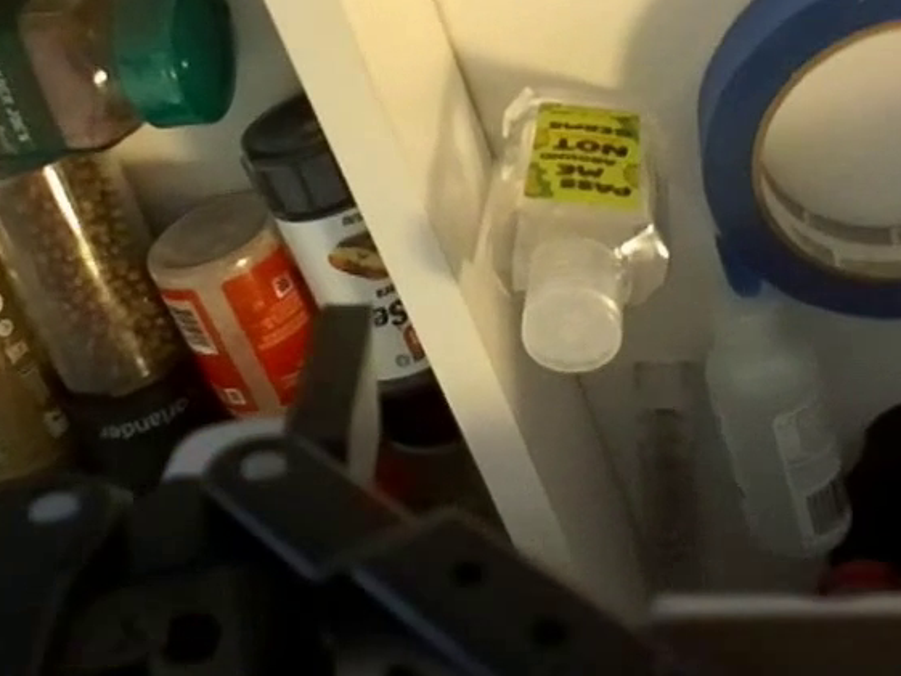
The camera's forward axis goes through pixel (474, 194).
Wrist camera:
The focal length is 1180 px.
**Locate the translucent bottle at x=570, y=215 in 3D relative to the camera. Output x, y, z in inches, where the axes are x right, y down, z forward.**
[0.9, 0.2, 11.0]

